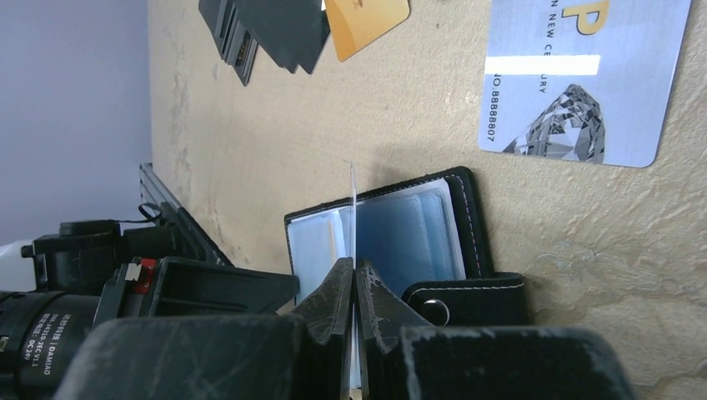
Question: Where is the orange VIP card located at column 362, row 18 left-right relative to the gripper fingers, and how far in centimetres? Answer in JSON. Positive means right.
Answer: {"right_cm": 0.3}

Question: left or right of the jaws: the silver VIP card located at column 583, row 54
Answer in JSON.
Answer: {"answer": "right"}

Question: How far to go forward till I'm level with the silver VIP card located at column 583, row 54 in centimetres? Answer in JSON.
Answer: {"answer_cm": 2.1}

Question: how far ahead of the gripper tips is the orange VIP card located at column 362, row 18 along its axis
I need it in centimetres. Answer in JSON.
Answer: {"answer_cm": 10.6}

